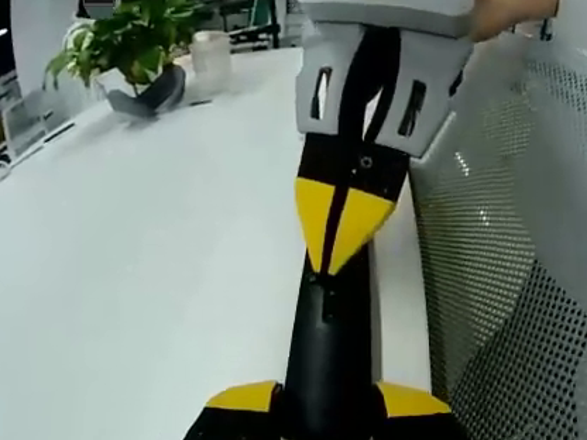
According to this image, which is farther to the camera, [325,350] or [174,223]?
[174,223]

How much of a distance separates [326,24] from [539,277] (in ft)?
0.58

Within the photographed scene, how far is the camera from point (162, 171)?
327 mm

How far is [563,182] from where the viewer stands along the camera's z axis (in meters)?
0.12

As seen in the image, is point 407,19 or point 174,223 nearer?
point 407,19

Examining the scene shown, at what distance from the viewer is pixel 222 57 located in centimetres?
52.5

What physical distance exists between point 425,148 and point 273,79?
632 millimetres

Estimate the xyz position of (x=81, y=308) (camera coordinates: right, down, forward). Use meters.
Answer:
(-0.163, 0.062, 0.176)

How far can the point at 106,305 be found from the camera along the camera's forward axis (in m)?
0.18

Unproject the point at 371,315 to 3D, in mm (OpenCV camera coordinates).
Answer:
(42, 52, 153)

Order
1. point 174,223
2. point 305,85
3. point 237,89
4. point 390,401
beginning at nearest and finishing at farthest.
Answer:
point 390,401 → point 305,85 → point 174,223 → point 237,89

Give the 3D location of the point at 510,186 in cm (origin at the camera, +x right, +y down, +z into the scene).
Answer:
(14.2, -2.4, 15.9)

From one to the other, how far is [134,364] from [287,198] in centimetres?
17.3

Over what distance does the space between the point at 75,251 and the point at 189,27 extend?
0.53m

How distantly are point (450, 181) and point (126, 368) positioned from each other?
0.887 feet

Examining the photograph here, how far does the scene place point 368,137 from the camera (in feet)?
0.43

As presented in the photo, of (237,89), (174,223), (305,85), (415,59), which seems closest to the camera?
(415,59)

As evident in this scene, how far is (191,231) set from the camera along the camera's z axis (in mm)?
230

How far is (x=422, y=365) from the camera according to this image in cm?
12.5

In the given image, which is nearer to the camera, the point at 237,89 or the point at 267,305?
the point at 267,305

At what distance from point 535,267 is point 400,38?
0.472 ft

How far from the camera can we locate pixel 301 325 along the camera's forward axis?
0.461ft

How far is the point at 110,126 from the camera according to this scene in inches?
22.56
